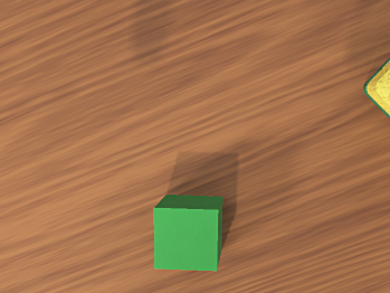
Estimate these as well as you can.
Tell me the distance from the viewpoint to the block at (x=188, y=233). [inches] Answer in JSON.
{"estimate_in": 7.2}
Tell me the distance from the viewpoint to the spot at pixel (x=208, y=264). [inches] Answer in JSON.
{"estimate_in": 7.2}
Tell me the distance from the viewpoint to the spot at pixel (x=381, y=163). [inches] Answer in JSON.
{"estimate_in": 7.6}
Tell me the distance from the viewpoint to the spot at pixel (x=258, y=21). [inches] Answer in JSON.
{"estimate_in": 7.7}
Tell me the distance from the viewpoint to the spot at pixel (x=254, y=53). [inches] Answer in JSON.
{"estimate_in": 7.8}
Tell me the distance from the viewpoint to the spot at pixel (x=132, y=287). [inches] Answer in JSON.
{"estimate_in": 8.5}
